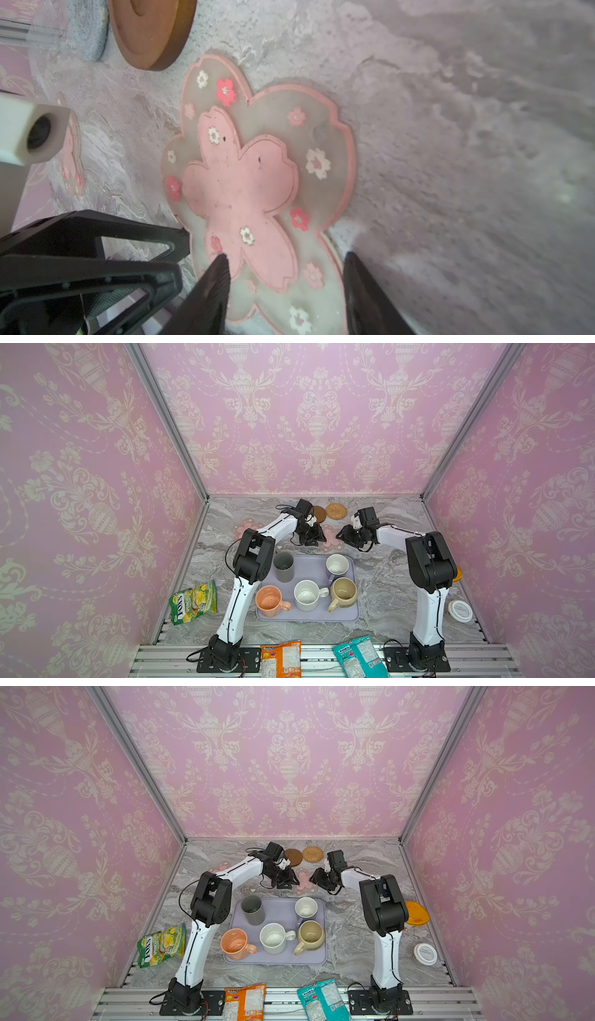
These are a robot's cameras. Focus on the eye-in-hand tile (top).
Q: up or down, tool frame, gripper line to the round grey-blue woven coaster near [87, 1], how far
Answer in centimetres.
A: up 9.4
Q: How far does the TCP still need to travel forward to reach the level of the round grey-blue woven coaster near [87, 1] (centimetres)? Digits only.
A: 19.8
Q: Side of the round grey-blue woven coaster near [87, 1] with respect to the end effector: left or right?
A: left
